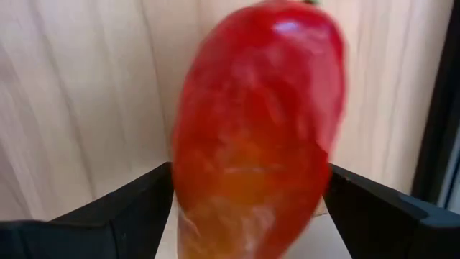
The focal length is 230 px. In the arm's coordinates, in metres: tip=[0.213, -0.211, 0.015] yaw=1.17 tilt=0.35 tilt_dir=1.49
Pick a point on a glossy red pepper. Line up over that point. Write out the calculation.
Glossy red pepper: at (256, 129)
Going straight down, the gripper lands at: (250, 171)
Gap right in the image ≈ -0.010 m (measured in the arm's xy plane; from this camera angle, the point appears right of the landing spot)
Gap up in the image ≈ 0.027 m
Image right, in the arm's axes = (cos(yaw), sin(yaw)) = (cos(1.17), sin(1.17)) = (0.390, 0.921)
Image up, in the arm's axes = (-sin(yaw), cos(yaw)) = (-0.921, 0.390)
Move = gap right × image right + gap up × image up = -0.010 × (0.390, 0.921) + 0.027 × (-0.921, 0.390) = (-0.029, 0.001) m
Goal = tip + move = (0.213, -0.211) + (-0.029, 0.001) = (0.184, -0.210) m
Length of the move = √((-0.029)² + 0.001²) = 0.029 m
Already lined up (within 0.02 m)? 0.029 ≥ 0.02, so no
